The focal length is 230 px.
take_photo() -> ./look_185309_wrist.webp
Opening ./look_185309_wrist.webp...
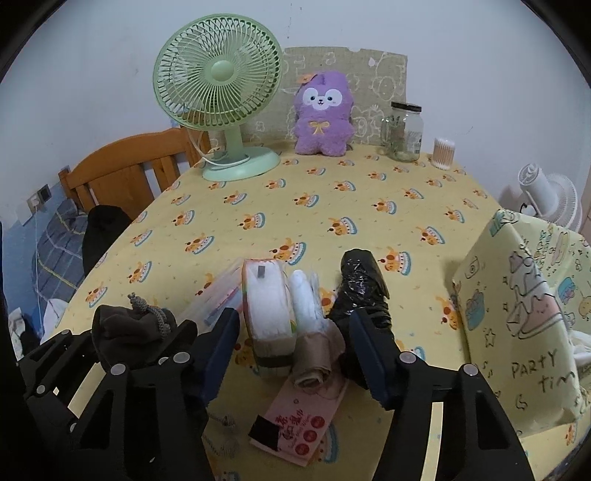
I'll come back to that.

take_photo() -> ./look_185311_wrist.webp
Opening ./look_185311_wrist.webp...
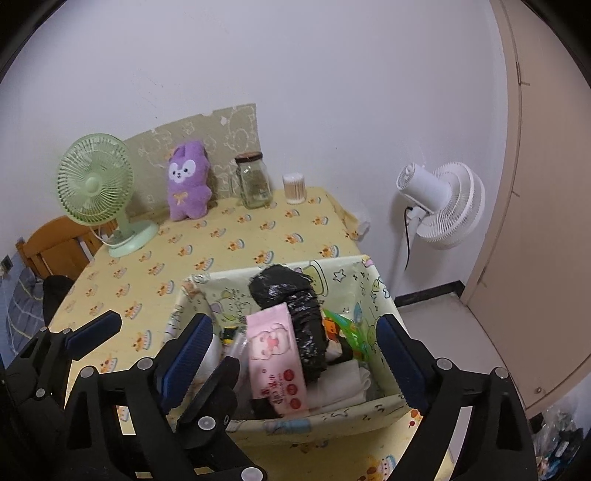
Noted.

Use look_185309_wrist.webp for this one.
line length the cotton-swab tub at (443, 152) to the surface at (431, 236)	31.5 cm
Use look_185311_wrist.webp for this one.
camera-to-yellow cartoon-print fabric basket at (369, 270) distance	21.1 cm
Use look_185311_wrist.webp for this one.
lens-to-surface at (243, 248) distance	43.6 cm
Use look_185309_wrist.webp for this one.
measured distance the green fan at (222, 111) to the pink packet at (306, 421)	39.6 cm
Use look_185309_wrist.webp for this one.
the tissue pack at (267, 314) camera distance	10.7 cm
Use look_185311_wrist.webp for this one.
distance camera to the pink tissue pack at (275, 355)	15.6 cm
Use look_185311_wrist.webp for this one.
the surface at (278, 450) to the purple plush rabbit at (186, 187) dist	59.2 cm
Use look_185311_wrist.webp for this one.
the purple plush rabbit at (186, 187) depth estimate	53.7 cm
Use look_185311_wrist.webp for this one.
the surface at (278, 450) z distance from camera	15.4 cm
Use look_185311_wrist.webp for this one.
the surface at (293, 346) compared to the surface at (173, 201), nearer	the surface at (293, 346)
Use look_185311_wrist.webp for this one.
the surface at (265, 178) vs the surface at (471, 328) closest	the surface at (265, 178)
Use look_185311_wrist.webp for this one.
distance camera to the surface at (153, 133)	51.8 cm
